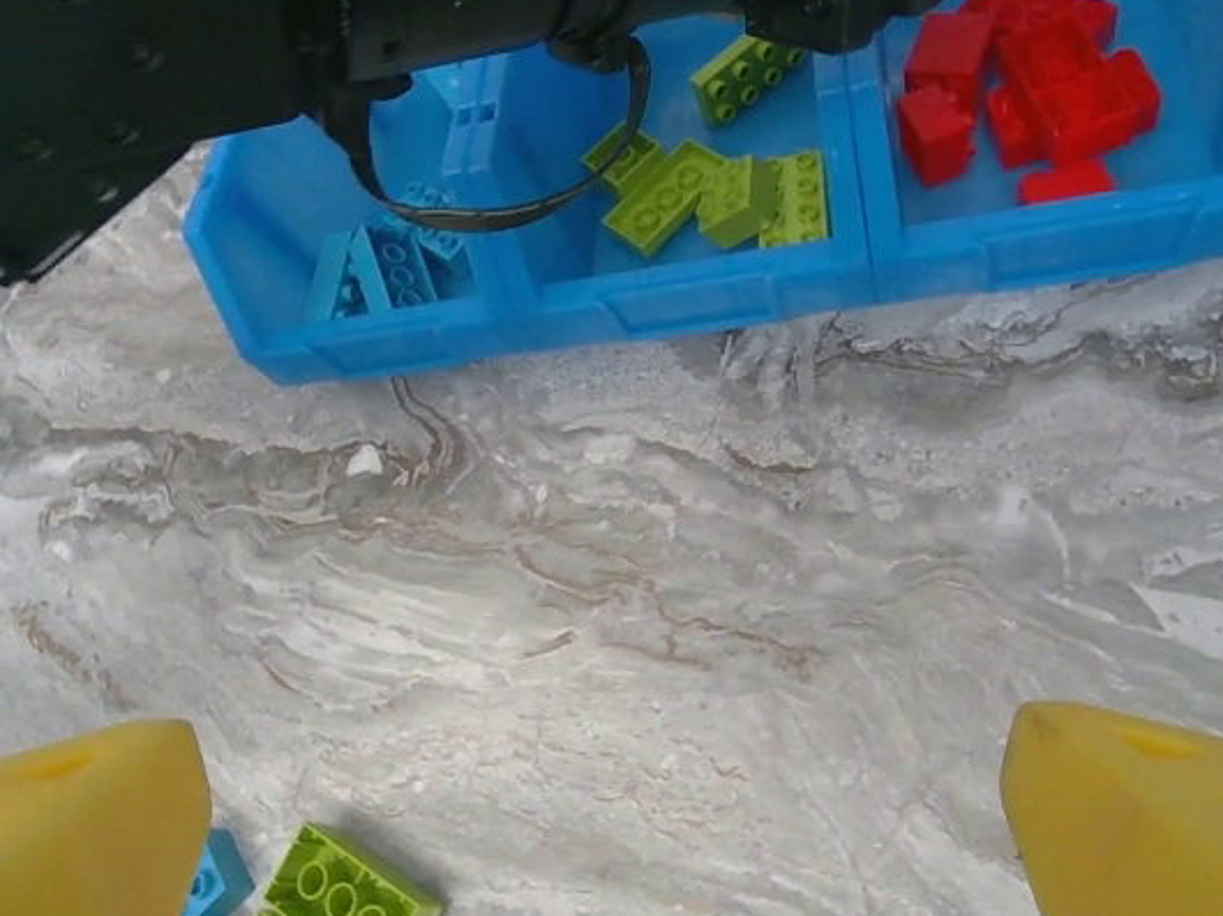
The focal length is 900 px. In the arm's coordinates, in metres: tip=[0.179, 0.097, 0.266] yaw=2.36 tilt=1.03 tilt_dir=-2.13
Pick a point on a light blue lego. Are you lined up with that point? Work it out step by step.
Light blue lego: at (224, 884)
Spot straight below the gripper: (879, 890)
Error right in the image ≈ -0.254 m
Error up in the image ≈ 0.010 m
Image right, in the arm's axes = (cos(yaw), sin(yaw)) = (cos(2.36), sin(2.36)) = (-0.710, 0.704)
Image up, in the arm's axes = (-sin(yaw), cos(yaw)) = (-0.704, -0.710)
Move = error right * image right + error up * image up = -0.254 * (-0.710, 0.704) + 0.010 * (-0.704, -0.710) = (0.173, -0.186) m
Target = tip + move = (0.179, 0.097) + (0.173, -0.186) = (0.352, -0.089) m
Length of the move = sqrt(0.173^2 + (-0.186)^2) = 0.254 m
Lined up (within 0.02 m)? 0.254 >= 0.02, so no
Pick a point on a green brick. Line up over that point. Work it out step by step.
Green brick: at (753, 65)
Spot straight below the gripper: (879, 890)
Error right in the image ≈ 0.006 m (as if seen from straight overhead; perspective puts the point's pixel left of the landing spot)
Error up in the image ≈ 0.378 m
Image right, in the arm's axes = (cos(yaw), sin(yaw)) = (cos(2.36), sin(2.36)) = (-0.710, 0.704)
Image up, in the arm's axes = (-sin(yaw), cos(yaw)) = (-0.704, -0.710)
Move = error right * image right + error up * image up = 0.006 * (-0.710, 0.704) + 0.378 * (-0.704, -0.710) = (-0.270, -0.264) m
Target = tip + move = (0.179, 0.097) + (-0.270, -0.264) = (-0.091, -0.167) m
Length of the move = sqrt((-0.270)^2 + (-0.264)^2) = 0.378 m
Lined up already (within 0.02 m)? 0.378 >= 0.02, so no
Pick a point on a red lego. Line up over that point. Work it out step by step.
Red lego: at (938, 130)
Spot straight below the gripper: (879, 890)
Error right in the image ≈ 0.080 m
Error up in the image ≈ 0.291 m
Image right, in the arm's axes = (cos(yaw), sin(yaw)) = (cos(2.36), sin(2.36)) = (-0.710, 0.704)
Image up, in the arm's axes = (-sin(yaw), cos(yaw)) = (-0.704, -0.710)
Move = error right * image right + error up * image up = 0.080 * (-0.710, 0.704) + 0.291 * (-0.704, -0.710) = (-0.262, -0.150) m
Target = tip + move = (0.179, 0.097) + (-0.262, -0.150) = (-0.083, -0.053) m
Length of the move = sqrt((-0.262)^2 + (-0.150)^2) = 0.302 m
Lined up already (within 0.02 m)? 0.302 >= 0.02, so no
